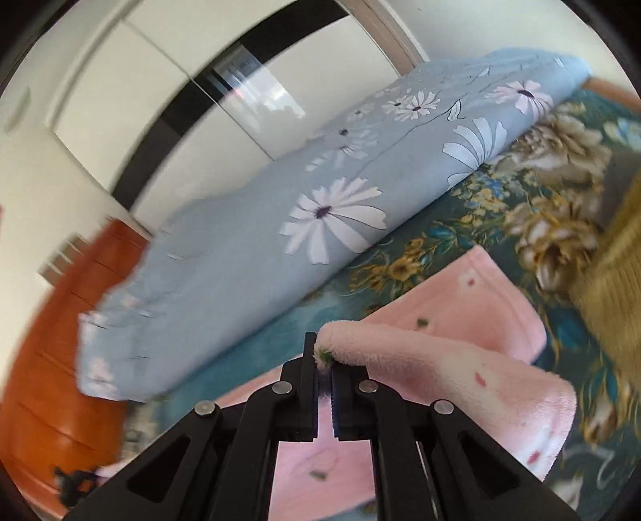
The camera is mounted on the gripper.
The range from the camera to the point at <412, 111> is 48 cm.
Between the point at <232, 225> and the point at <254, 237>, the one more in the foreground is the point at <254, 237>.
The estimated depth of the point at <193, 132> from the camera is 124 cm.
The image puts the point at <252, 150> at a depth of 139 cm.
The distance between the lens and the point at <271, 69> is 108 cm.
